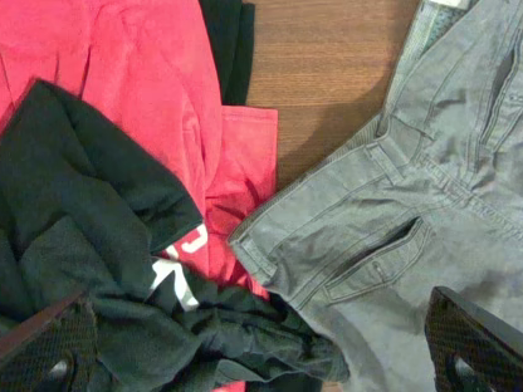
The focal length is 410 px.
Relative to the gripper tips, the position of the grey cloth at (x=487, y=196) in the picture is higher.
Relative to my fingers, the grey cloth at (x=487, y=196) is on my right.
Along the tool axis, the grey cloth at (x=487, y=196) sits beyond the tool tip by 28.3 centimeters.
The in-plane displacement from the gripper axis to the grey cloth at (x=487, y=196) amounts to 22.4 centimeters to the right and 13.4 centimeters down.
